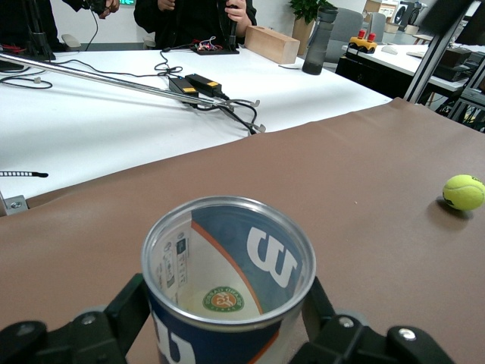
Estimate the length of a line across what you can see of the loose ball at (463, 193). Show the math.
Physical size ≈ 6.8 cm
Opposite edges: (463, 174), (463, 211)
Size in pixels = 211 - 174 = 37 px
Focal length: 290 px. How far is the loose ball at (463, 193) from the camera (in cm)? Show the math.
Distance from the camera = focal length × physical size / size in pixels = 290 × 6.8 / 37 = 53.3 cm
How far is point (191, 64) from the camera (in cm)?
100.1
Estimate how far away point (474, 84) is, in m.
1.424
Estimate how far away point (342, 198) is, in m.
0.528
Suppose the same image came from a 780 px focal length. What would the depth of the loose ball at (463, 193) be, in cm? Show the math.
Distance from the camera = focal length × physical size / size in pixels = 780 × 6.8 / 37 = 143.4 cm
